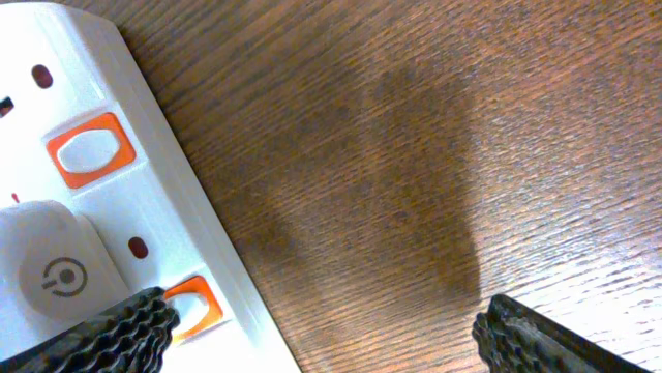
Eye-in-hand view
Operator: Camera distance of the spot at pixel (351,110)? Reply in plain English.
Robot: The camera is 10 cm from the spot at pixel (351,110).
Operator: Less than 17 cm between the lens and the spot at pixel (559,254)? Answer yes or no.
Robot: yes
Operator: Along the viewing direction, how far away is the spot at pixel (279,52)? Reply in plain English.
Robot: Roughly 10 cm.
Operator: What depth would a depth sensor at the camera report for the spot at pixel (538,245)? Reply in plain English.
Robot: About 9 cm.
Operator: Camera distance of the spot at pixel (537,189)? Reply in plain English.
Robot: I'd estimate 9 cm.
